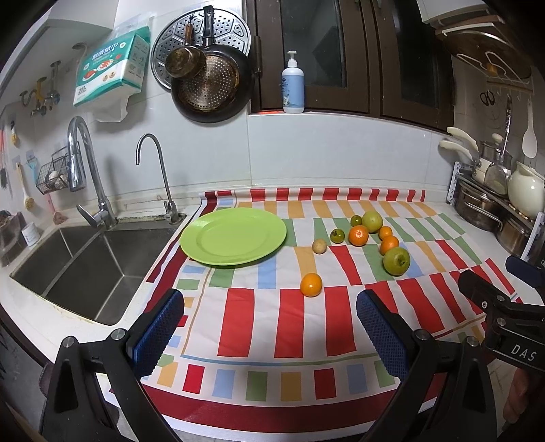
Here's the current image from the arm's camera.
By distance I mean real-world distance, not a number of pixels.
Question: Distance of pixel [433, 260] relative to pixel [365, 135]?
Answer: Looks like 38.2 centimetres.

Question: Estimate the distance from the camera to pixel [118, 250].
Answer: Around 57.7 centimetres.

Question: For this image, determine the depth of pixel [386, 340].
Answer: I'd say 7.1 centimetres.

